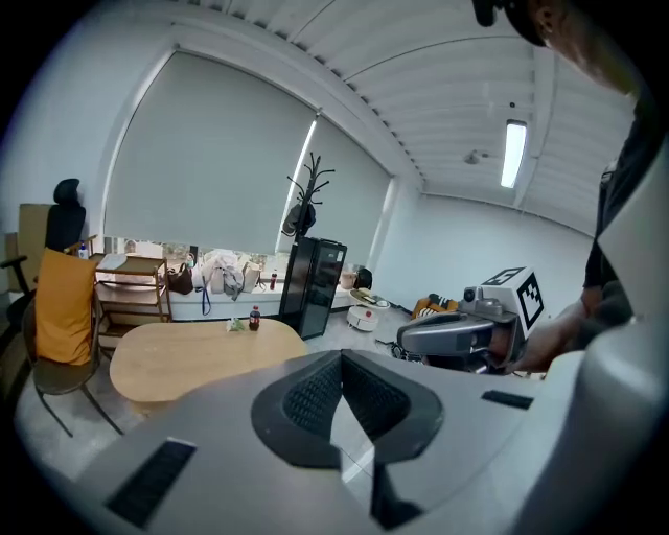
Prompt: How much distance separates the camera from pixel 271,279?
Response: 168.1 cm

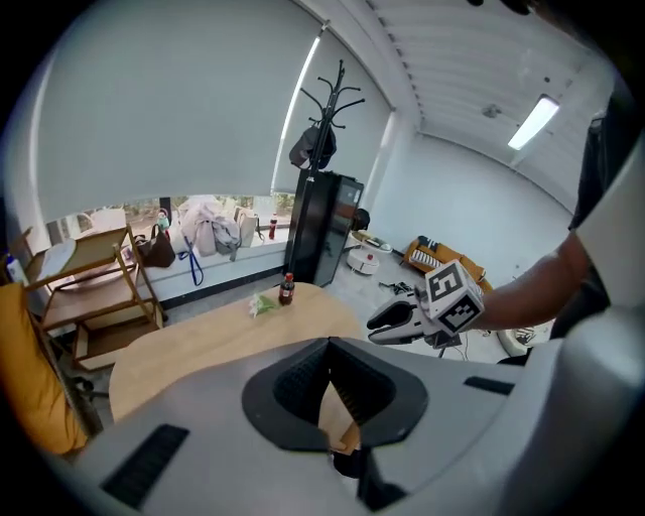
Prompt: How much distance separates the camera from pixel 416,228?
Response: 286.8 cm

